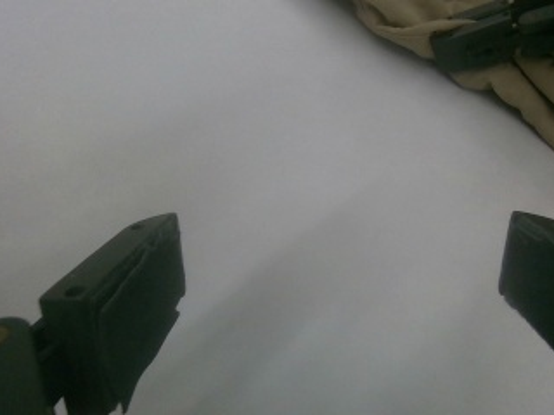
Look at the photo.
In this photo, of the spot at pixel column 397, row 33 and the spot at pixel column 250, row 159, the more distant one is the spot at pixel column 397, row 33.
The depth of the spot at pixel column 397, row 135 is 19.1 cm.
The spot at pixel column 82, row 362 is at a depth of 6.3 cm.
Weighing the spot at pixel column 352, row 161 against the spot at pixel column 94, row 246 for camera distance, the nearer is the spot at pixel column 94, row 246.
The spot at pixel column 376, row 180 sits 17.6 cm from the camera.
